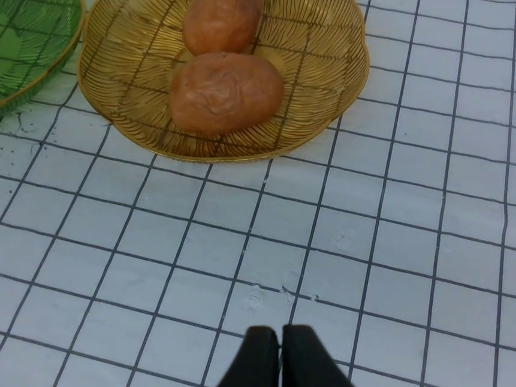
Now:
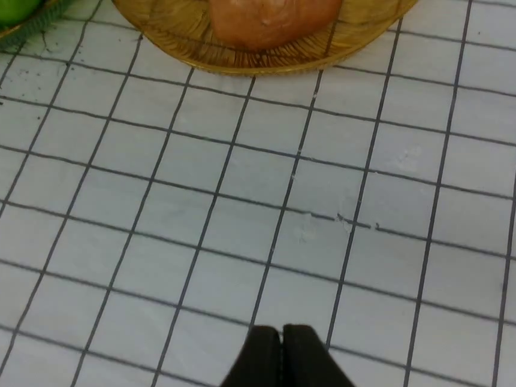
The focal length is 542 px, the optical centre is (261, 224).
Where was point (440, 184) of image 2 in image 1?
[371, 262]
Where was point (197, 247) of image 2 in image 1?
[154, 314]
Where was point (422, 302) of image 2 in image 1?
[355, 367]
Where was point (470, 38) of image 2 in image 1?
[398, 137]
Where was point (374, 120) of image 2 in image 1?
[316, 205]
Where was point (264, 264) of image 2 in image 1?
[215, 330]
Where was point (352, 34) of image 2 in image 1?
[299, 127]
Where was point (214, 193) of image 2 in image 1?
[171, 265]
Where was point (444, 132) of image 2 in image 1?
[375, 218]
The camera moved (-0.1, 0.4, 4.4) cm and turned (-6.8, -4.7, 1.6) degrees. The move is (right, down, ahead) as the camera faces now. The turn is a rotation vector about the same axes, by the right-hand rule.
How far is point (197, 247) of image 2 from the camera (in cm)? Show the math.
Same point in image 1: (154, 314)
Lens distortion: small
Without the rotation = (154, 314) rotated by (6.8, 4.7, -1.6) degrees = (202, 250)
Parallax in x = 202 - 197 = 5 px, too small to triangulate
Depth ≈ 36.0 cm
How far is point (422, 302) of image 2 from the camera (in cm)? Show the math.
Same point in image 1: (355, 367)
Lens distortion: small
Without the rotation = (355, 367) rotated by (6.8, 4.7, -1.6) degrees = (402, 299)
Parallax in x = 402 - 422 = -20 px
Pixels from centre = 402 - 261 = 141 px
Depth = (focal length · move right - pixels from centre · move ahead) / parallax = (542 · (-0.1) - 141 · 4.4) / (-20) = (-54.2 - 620.4) / (-20) = -674.6 / (-20) = 33.7 cm
